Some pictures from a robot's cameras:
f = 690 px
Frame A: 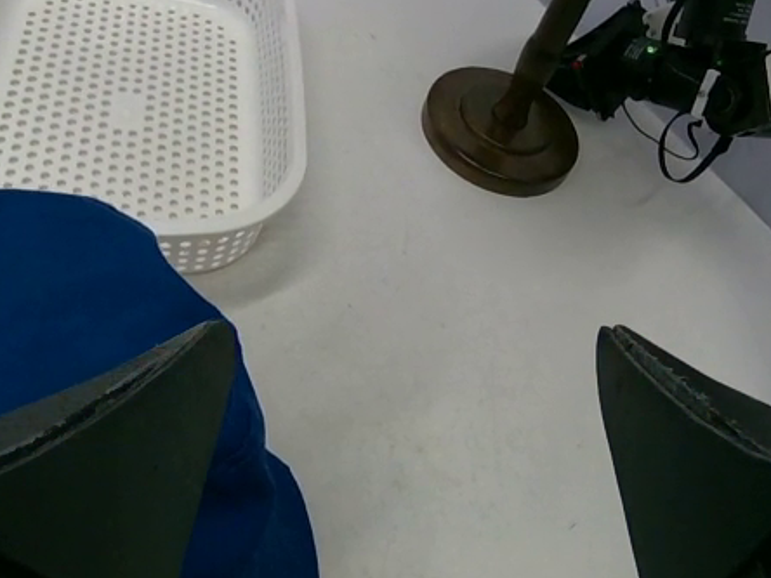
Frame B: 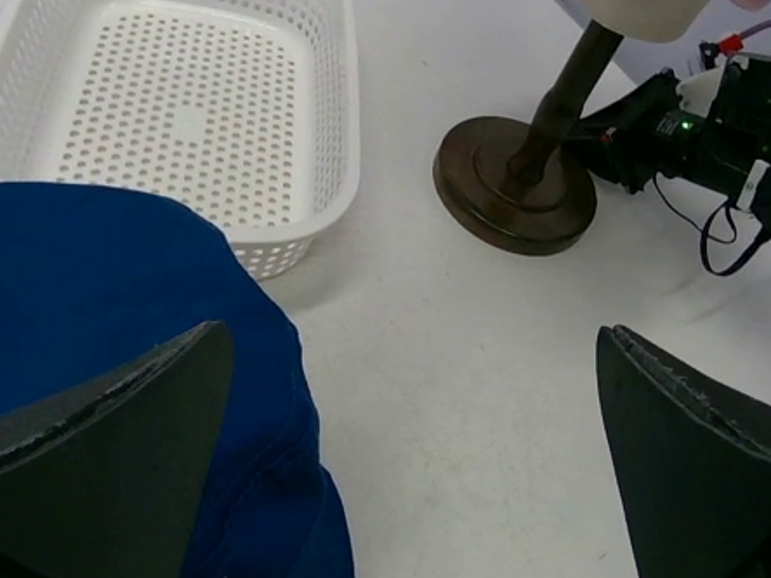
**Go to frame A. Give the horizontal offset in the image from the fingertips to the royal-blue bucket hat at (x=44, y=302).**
Roughly 10.7 cm to the left.

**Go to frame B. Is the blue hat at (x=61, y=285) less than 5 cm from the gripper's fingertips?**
No.

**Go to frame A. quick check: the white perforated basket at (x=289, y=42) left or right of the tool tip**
Left, judging by the image.

